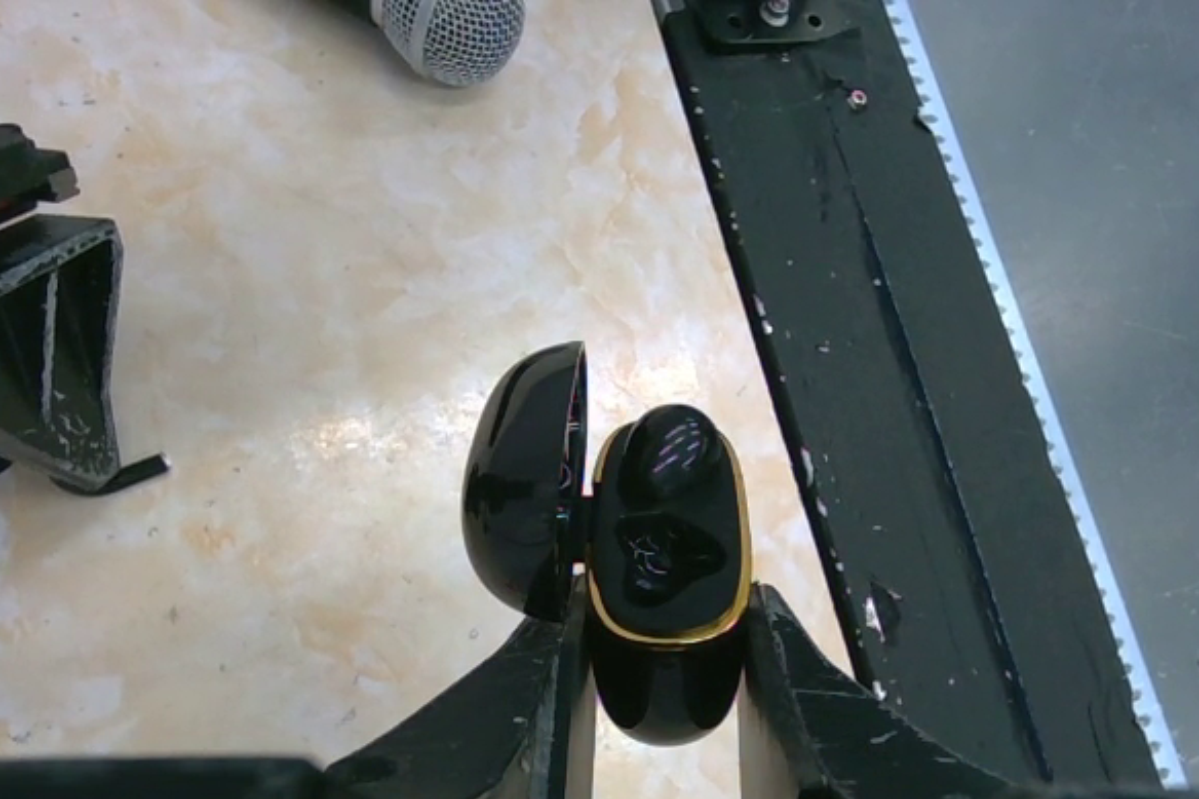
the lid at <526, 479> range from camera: 12.0 cm
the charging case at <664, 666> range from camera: 11.4 cm
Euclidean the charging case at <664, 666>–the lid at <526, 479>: 3.1 cm
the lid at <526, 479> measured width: 1.6 cm
